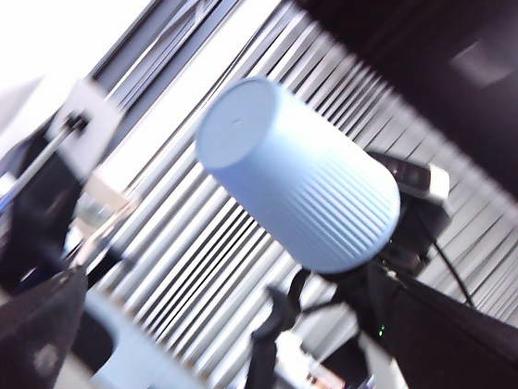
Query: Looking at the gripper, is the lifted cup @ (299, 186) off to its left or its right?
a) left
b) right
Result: b) right
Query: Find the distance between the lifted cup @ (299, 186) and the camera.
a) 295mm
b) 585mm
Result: a) 295mm
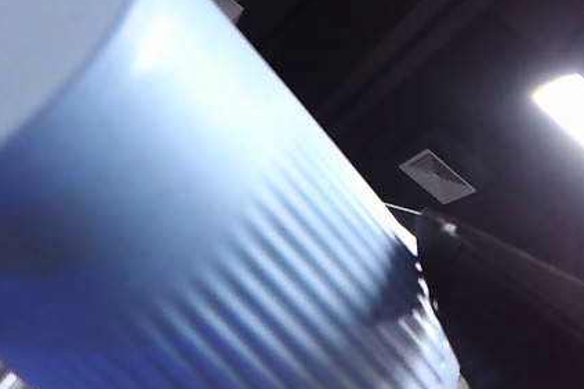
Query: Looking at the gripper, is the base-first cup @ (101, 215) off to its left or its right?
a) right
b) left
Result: b) left
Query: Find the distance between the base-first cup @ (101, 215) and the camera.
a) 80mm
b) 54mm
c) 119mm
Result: a) 80mm
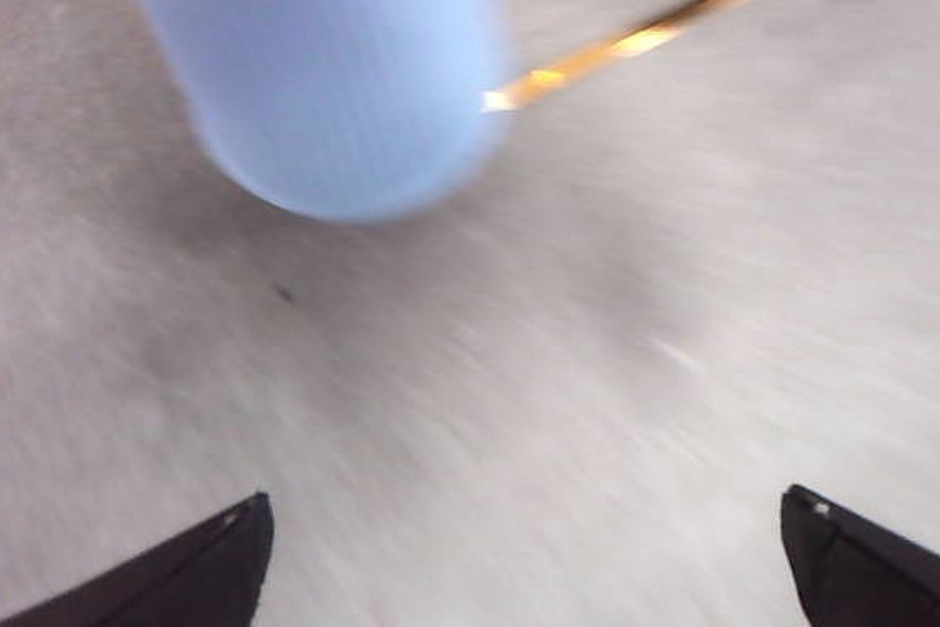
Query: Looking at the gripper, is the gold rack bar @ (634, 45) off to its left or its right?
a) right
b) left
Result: a) right
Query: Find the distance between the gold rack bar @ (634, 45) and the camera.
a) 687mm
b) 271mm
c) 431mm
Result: b) 271mm
